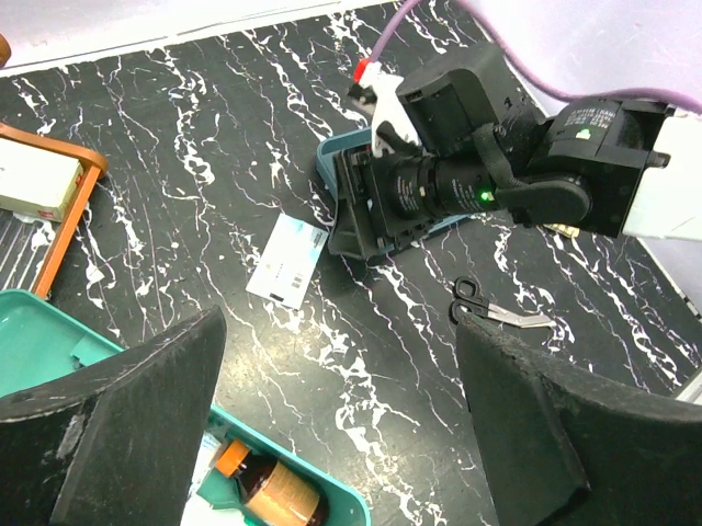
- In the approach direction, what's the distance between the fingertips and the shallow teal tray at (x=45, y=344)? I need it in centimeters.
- 7.6 cm
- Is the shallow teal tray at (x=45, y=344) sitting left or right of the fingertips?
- left
